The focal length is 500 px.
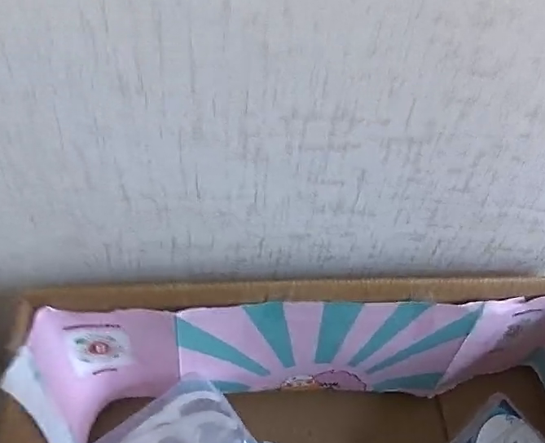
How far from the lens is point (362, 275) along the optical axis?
10.24 inches

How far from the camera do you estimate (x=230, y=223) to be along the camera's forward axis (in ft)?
0.723

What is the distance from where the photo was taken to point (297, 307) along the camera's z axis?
219 millimetres

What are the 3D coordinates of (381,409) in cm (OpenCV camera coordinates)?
(6.9, 10.9, 28.3)

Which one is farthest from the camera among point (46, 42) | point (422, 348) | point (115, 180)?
point (422, 348)

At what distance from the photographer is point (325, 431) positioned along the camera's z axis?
26.8 centimetres

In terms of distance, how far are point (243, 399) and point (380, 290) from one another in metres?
0.104

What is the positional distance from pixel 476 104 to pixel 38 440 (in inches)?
9.08

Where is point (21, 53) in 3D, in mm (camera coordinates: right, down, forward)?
(-73, -55, 135)

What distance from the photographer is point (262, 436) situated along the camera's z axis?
0.848 ft

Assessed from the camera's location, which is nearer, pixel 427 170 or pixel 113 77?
pixel 113 77

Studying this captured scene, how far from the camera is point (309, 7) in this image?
160 millimetres

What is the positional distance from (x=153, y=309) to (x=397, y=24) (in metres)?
0.150

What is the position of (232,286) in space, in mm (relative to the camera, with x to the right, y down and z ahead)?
(-17, 28, 215)

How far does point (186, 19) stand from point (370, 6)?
0.204 feet

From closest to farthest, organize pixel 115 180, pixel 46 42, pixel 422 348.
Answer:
1. pixel 46 42
2. pixel 115 180
3. pixel 422 348

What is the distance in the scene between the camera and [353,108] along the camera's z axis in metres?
0.192

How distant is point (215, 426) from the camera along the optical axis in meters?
0.220

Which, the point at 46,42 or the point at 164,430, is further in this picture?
the point at 164,430

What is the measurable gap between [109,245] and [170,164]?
0.047 m

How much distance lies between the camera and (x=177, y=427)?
0.218 m

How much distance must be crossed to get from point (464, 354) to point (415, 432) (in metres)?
0.057

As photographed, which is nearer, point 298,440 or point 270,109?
point 270,109
